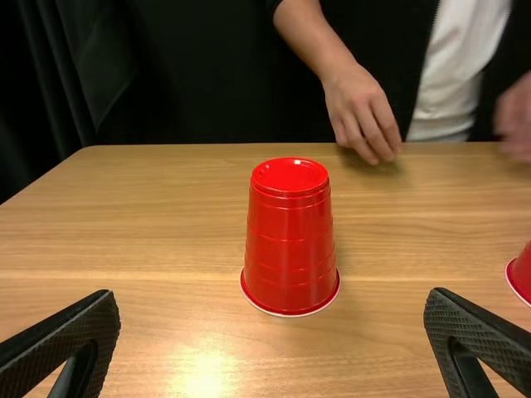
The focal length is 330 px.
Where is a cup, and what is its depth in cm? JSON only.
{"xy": [290, 275], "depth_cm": 26.3}
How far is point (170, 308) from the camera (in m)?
0.29
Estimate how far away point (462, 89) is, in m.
0.59
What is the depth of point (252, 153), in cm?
58.3
